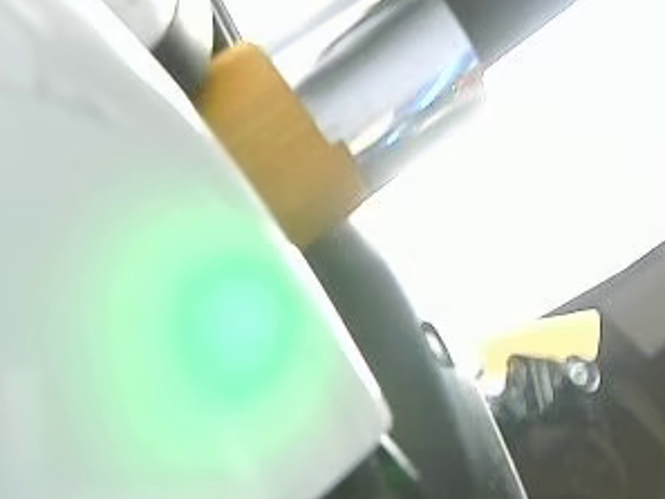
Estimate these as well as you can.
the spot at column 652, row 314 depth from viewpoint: 1.886m
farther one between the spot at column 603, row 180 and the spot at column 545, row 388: The spot at column 603, row 180
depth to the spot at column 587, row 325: 0.389m
